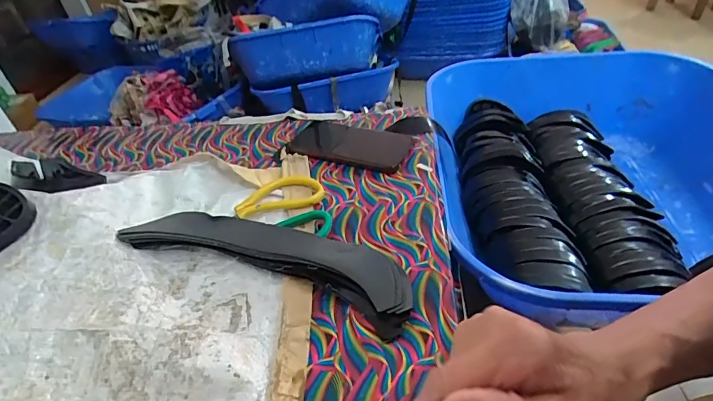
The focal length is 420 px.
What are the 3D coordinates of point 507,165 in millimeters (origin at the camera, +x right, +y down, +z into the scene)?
(265, -61, 741)

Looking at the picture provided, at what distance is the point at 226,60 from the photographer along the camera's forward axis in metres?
1.696

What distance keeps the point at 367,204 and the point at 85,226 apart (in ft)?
0.980

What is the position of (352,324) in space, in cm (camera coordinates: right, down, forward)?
(-0.3, 10.8, 37.1)

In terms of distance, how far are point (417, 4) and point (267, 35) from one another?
86.6 cm

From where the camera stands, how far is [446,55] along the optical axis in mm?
2361

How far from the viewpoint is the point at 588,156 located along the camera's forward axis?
755 millimetres

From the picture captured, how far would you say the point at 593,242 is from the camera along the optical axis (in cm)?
58.9

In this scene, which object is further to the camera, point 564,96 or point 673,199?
point 564,96

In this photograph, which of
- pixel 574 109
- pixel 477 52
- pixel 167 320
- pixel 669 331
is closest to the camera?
pixel 669 331

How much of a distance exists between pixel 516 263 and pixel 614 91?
573mm

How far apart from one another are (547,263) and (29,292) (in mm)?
582

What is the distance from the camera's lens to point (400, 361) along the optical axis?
0.338 metres

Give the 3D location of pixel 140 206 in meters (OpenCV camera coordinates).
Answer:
(-0.262, 0.007, 0.512)

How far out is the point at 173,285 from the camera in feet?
1.363

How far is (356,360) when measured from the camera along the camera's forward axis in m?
0.346

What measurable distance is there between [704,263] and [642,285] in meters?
0.124

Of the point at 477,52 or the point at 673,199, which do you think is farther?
the point at 477,52

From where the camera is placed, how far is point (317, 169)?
1.872 feet

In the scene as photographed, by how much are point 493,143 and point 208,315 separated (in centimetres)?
60.5

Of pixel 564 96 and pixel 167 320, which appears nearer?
pixel 167 320

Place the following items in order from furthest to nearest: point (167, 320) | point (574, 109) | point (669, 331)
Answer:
point (574, 109), point (167, 320), point (669, 331)

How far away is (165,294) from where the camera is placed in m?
0.399
